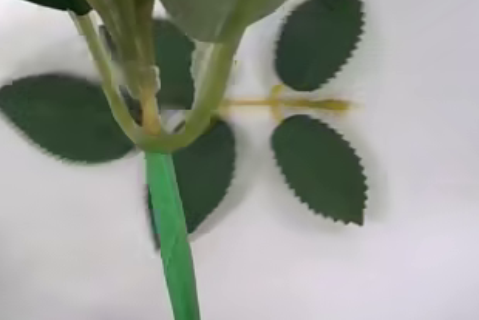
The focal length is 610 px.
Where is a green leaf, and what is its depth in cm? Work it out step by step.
Pixel: (317, 166)
Opposite edges: (286, 121), (361, 221)
Span in pixels = sqrt((361 - 286)**2 + (221 - 121)**2) = 125 px
Actual span ~ 4.5 cm
Depth = focal length * actual span / span in pixels = 610 * 4.5 / 125 = 22.0 cm
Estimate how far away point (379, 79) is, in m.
0.226
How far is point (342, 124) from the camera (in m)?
0.230
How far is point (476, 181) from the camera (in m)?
0.219
